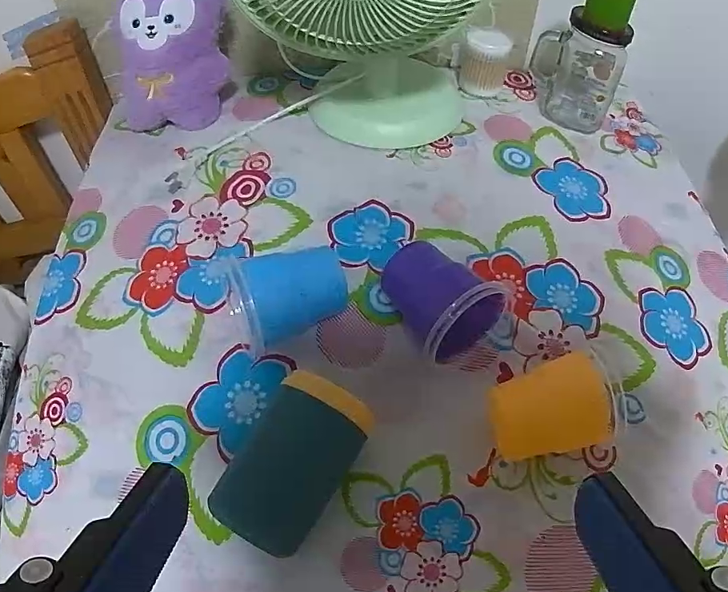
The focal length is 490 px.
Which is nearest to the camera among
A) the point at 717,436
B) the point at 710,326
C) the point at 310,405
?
the point at 310,405

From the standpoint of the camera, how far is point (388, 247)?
427 mm

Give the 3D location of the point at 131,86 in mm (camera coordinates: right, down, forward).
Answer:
(-262, -239, 476)

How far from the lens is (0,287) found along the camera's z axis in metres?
0.595

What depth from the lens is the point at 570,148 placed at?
0.509m

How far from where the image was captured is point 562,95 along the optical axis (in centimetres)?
49.8

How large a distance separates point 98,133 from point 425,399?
54.5 cm

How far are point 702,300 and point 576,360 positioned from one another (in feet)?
0.713

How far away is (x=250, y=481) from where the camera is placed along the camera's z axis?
269 mm

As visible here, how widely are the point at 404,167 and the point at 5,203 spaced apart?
26.89 inches

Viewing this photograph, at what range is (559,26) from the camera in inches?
21.63

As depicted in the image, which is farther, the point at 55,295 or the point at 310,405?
the point at 55,295

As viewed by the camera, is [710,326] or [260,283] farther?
[710,326]

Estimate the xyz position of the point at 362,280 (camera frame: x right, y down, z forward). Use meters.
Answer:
(-0.001, -0.013, 0.408)

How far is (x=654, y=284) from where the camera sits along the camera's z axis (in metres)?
0.407

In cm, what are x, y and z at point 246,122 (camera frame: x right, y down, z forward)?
(-13.5, -20.0, 53.1)

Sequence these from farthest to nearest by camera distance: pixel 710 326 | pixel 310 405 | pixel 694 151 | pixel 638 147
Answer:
1. pixel 694 151
2. pixel 638 147
3. pixel 710 326
4. pixel 310 405

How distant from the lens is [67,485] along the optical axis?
1.022 feet

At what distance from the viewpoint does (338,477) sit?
0.958ft

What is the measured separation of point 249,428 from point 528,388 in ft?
0.646

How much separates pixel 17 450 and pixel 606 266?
1.797 feet

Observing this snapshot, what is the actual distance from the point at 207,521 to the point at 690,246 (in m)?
0.518

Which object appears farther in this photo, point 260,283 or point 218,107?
point 218,107
